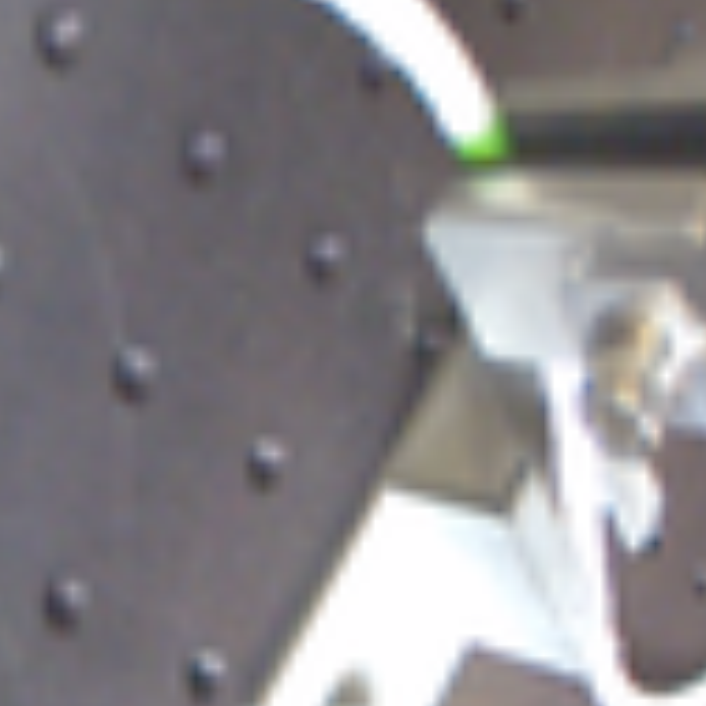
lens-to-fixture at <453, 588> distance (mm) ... 197
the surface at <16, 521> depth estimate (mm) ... 149
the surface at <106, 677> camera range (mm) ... 159
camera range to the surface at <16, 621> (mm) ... 150
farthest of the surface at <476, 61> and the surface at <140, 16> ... surface at <476, 61>
